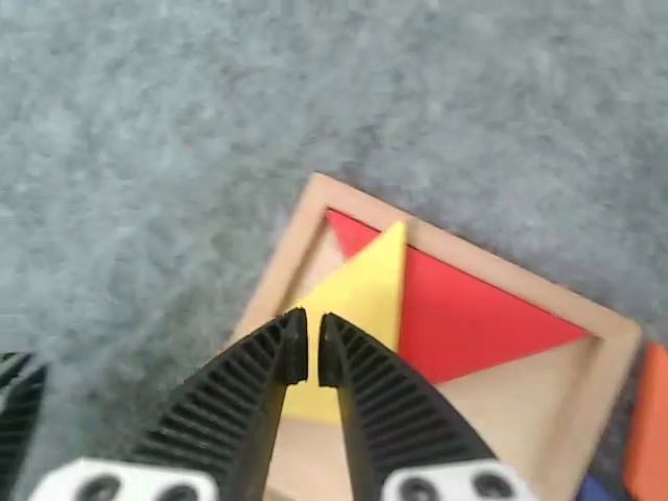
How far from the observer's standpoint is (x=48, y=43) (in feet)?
0.68

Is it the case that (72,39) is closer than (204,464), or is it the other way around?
(204,464)

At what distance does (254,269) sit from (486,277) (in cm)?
8.8

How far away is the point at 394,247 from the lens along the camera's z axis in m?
0.17

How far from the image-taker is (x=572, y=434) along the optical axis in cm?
15.6

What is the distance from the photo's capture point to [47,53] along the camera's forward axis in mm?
206

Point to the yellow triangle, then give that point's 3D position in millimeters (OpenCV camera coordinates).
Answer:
(365,297), at (8, 17, 168)

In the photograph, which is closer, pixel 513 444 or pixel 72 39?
pixel 513 444

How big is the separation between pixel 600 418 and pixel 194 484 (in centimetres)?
13.8

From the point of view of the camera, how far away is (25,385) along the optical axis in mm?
136

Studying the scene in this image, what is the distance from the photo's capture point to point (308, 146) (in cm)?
19.1

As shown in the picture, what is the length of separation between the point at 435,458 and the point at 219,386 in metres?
0.04

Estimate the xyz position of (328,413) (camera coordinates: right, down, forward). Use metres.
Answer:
(-0.006, 0.056, 0.163)

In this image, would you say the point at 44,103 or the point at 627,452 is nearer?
the point at 627,452

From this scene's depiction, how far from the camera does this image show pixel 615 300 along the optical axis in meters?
0.17

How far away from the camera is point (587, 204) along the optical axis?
0.18 metres

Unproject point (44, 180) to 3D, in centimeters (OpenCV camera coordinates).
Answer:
(-12.6, -3.0, 19.8)

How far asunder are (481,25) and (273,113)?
0.09 metres
